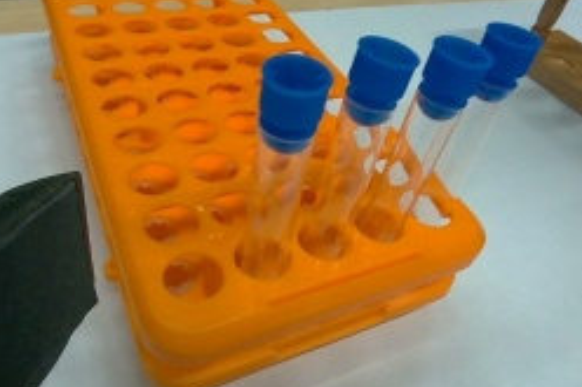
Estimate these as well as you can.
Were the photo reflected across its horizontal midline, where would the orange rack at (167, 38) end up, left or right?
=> left
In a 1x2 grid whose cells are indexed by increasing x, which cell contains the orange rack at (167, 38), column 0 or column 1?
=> column 0
